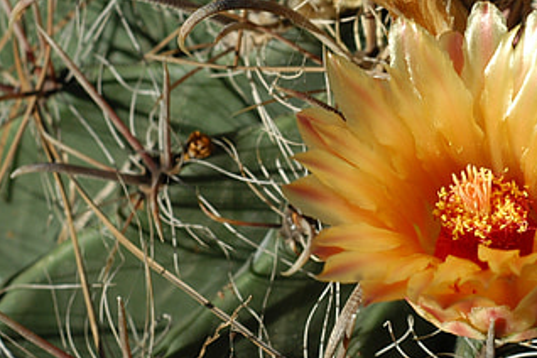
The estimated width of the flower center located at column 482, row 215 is 1.6 cm.
